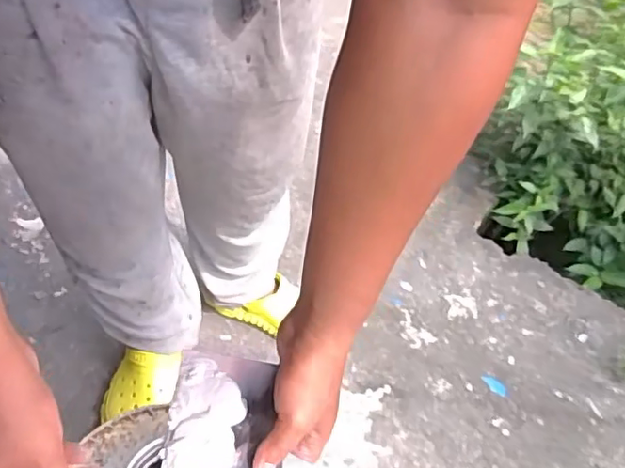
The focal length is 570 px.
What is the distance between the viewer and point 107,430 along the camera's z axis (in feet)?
1.896

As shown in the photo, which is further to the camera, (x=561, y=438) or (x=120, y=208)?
(x=561, y=438)

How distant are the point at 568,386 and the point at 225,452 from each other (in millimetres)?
845

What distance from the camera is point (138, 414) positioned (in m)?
0.597

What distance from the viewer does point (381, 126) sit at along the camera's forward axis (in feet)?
1.154

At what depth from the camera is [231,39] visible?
0.558 m

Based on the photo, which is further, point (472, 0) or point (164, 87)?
point (164, 87)

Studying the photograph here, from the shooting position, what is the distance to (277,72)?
0.601 metres

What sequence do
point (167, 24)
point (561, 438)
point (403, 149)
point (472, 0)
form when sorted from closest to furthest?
1. point (472, 0)
2. point (403, 149)
3. point (167, 24)
4. point (561, 438)

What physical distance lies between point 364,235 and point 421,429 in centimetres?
74.4

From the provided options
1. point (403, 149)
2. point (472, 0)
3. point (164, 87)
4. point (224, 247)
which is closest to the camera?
point (472, 0)

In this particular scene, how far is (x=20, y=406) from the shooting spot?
334mm

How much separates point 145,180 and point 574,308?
96.4 centimetres

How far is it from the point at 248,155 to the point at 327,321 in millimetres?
313

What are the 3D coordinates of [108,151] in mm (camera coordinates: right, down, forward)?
(-211, -85, 562)

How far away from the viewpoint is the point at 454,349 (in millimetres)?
1150

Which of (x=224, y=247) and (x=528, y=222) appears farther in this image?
(x=528, y=222)

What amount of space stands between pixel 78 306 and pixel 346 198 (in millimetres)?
923

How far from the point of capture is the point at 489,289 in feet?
4.134

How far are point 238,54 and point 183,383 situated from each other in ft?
1.072

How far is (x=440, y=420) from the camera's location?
1.056 meters

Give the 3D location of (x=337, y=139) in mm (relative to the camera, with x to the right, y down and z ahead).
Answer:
(14, -62, 380)

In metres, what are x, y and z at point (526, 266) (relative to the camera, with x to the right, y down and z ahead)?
(0.452, 0.070, 1.348)
